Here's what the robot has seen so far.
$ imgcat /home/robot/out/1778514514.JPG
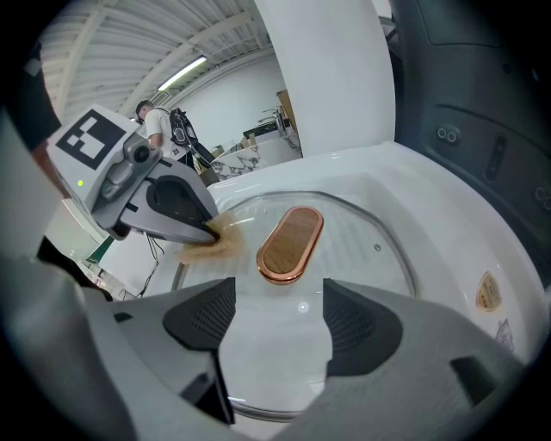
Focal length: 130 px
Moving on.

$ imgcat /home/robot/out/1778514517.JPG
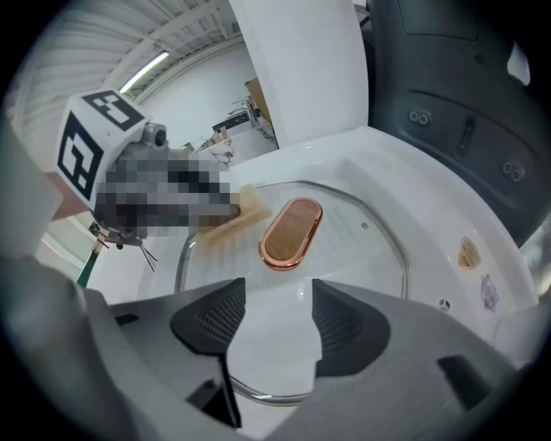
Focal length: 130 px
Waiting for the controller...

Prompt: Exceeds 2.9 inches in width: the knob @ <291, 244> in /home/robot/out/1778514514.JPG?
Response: No.

